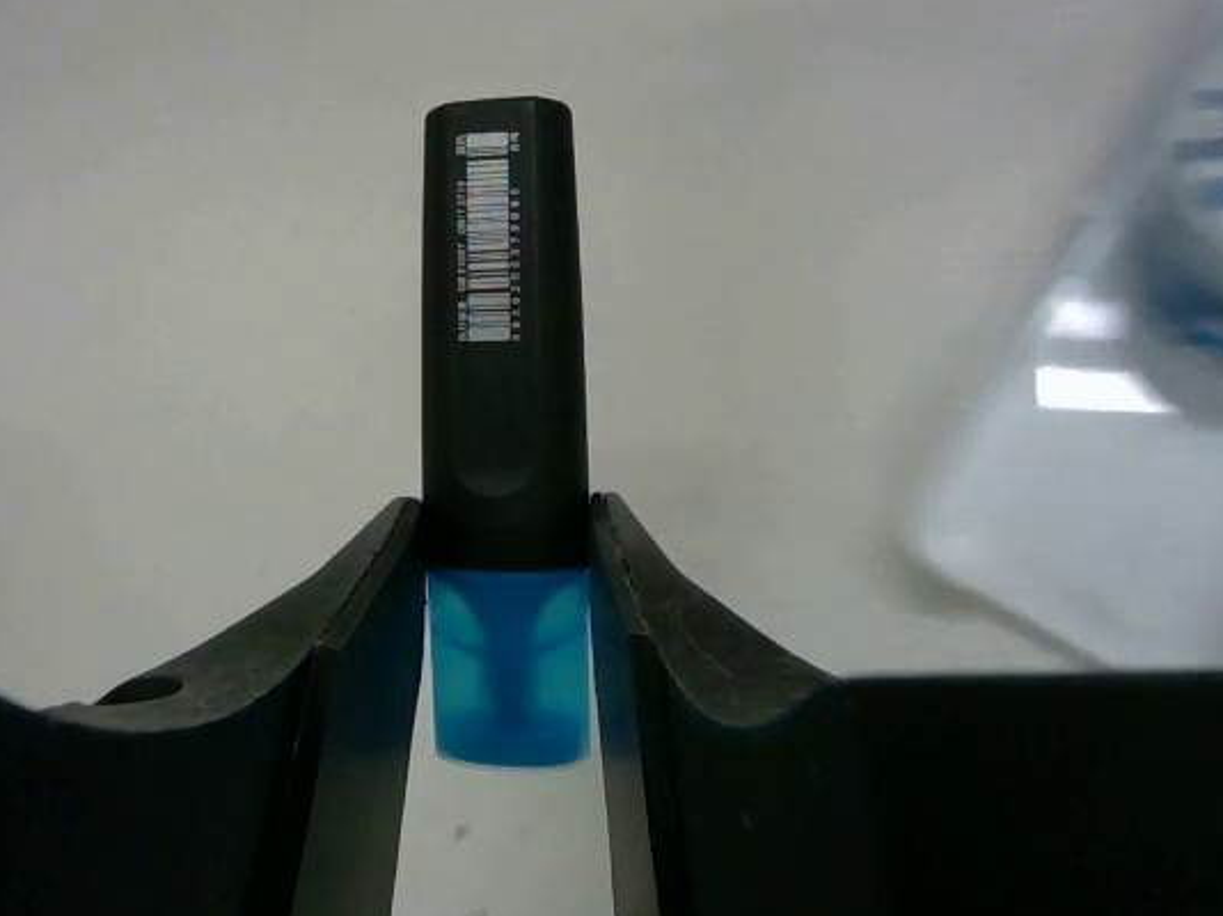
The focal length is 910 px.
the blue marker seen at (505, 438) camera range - 13.5 centimetres
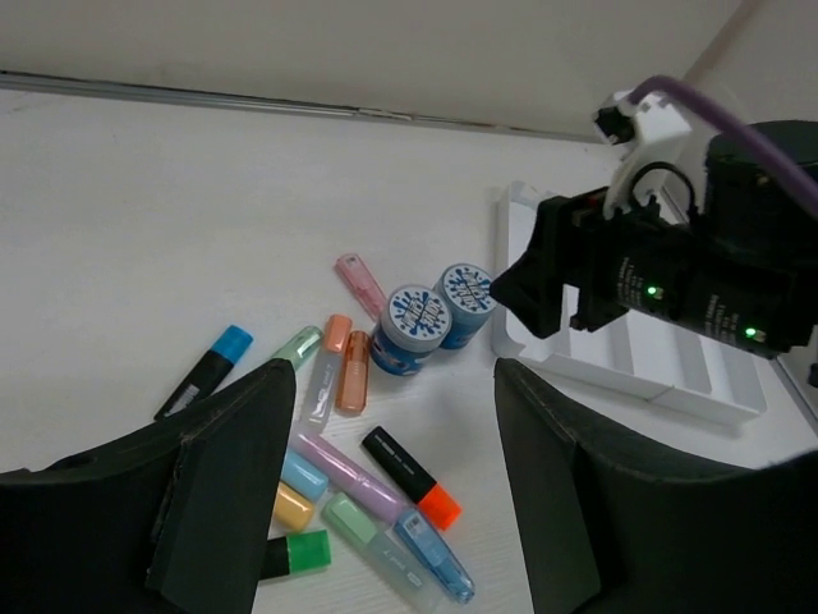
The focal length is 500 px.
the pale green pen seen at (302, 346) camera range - 46.7 centimetres
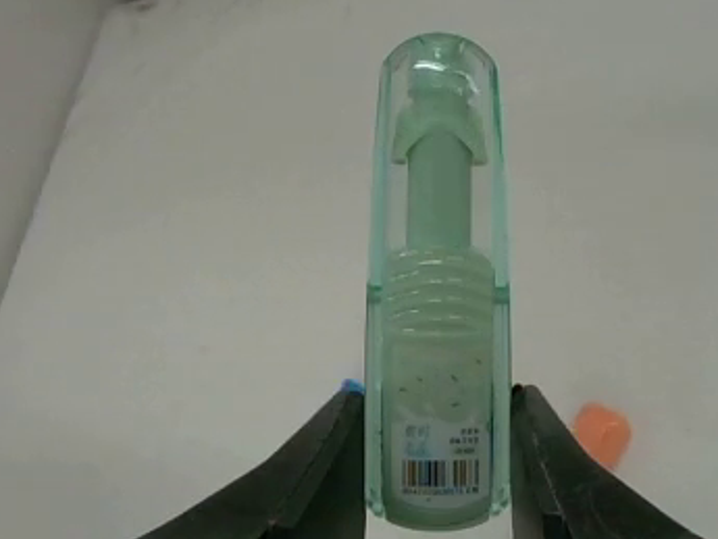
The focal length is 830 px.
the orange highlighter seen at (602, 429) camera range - 33.1 centimetres
